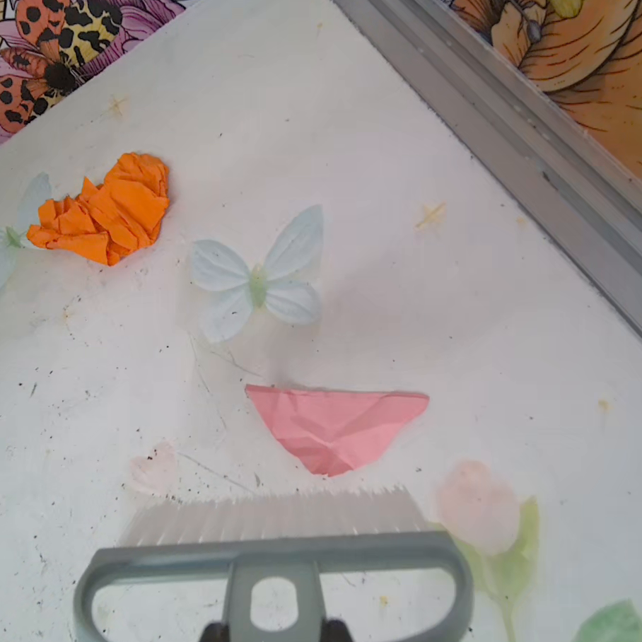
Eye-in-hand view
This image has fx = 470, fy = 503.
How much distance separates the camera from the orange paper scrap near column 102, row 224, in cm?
37.9 centimetres
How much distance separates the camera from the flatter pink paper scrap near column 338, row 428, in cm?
28.7 centimetres
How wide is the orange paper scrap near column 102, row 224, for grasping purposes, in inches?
3.9 inches
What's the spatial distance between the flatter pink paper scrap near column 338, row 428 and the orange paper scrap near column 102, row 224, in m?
0.245 metres
